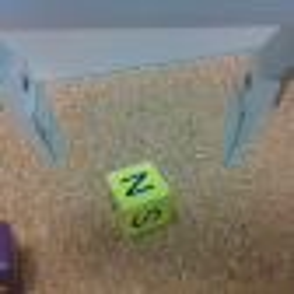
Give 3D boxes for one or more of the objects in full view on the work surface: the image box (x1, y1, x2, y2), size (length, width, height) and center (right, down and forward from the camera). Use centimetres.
yellow-green letter cube: [105, 161, 172, 238]; [3.7, 3.4, 3.5]; [-0.7, 3.9, 26.3] cm

